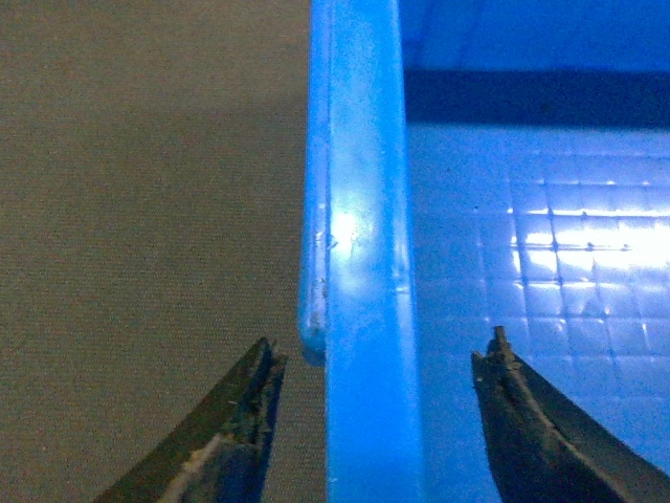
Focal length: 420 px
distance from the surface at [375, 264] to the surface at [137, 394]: 20.0 centimeters
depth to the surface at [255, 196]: 26.5 centimeters
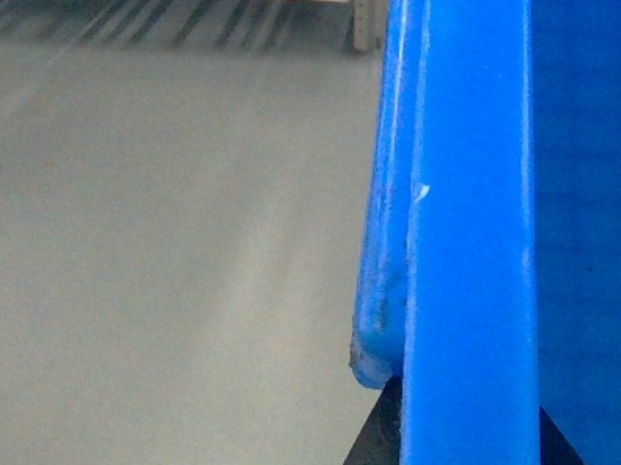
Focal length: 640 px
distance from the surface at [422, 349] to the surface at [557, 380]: 17.3 centimeters
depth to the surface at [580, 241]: 23.7 centimeters
